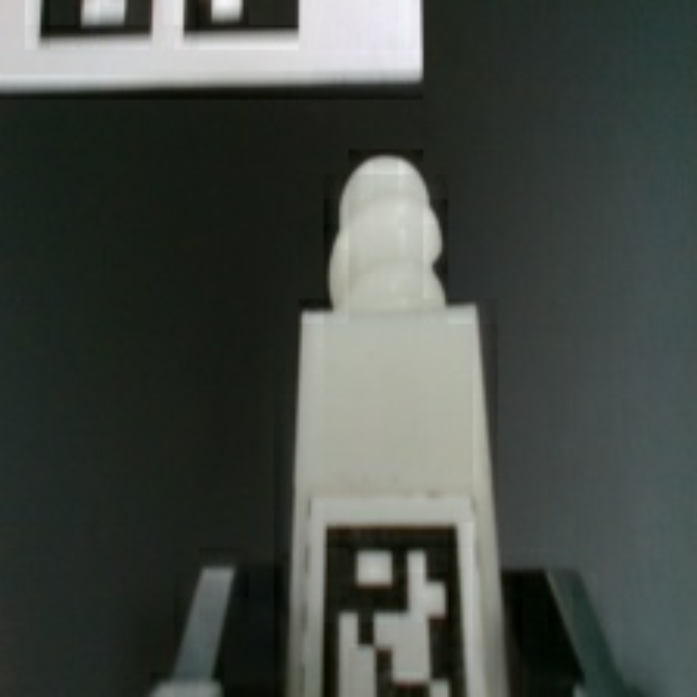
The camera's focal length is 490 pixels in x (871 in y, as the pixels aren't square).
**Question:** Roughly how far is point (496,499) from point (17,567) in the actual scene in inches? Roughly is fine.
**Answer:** 7 inches.

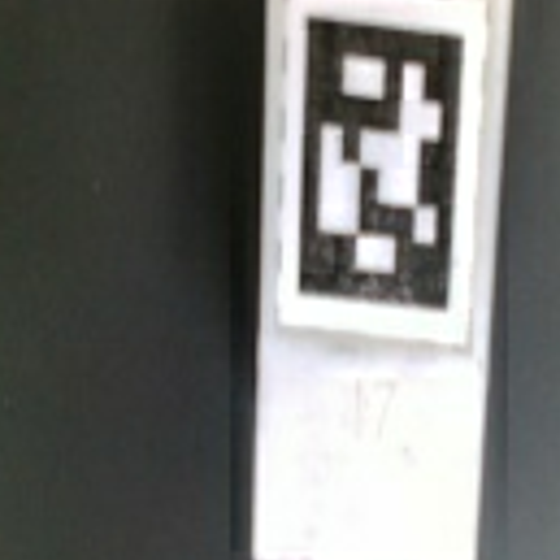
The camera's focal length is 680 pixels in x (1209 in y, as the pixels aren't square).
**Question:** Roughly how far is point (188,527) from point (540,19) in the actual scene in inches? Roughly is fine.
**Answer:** 3 inches.

